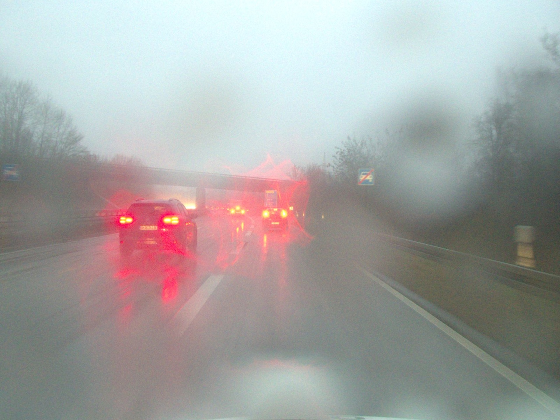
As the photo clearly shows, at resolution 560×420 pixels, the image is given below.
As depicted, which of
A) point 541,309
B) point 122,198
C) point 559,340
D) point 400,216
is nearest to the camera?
point 559,340

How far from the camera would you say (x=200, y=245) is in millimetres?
15009

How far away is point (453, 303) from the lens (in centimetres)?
898

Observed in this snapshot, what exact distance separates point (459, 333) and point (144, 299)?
9.74m

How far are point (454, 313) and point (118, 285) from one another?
9161 millimetres

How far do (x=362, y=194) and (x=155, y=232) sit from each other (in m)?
9.62

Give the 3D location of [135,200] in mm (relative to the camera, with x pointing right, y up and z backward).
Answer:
(-3772, 238, -14857)

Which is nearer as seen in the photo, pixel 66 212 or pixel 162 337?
pixel 162 337

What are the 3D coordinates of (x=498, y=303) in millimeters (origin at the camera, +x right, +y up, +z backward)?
(3285, -1337, -8449)

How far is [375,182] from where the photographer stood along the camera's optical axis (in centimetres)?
2177

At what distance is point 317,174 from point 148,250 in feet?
29.4

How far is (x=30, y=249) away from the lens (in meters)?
22.2

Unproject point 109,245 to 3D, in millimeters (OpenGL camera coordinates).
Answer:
(-4485, -879, -14924)

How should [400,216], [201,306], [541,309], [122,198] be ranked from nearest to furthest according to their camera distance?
[541,309] → [201,306] → [122,198] → [400,216]

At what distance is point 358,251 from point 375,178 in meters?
2.78

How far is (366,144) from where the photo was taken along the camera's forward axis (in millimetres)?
21797

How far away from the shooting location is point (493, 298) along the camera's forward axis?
9.01 m

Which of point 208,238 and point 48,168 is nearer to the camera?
point 208,238

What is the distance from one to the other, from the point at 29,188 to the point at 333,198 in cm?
1186

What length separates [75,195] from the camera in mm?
22800

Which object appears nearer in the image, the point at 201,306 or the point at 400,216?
the point at 201,306

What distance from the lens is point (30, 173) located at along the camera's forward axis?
2227 cm

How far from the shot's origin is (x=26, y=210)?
22105 mm
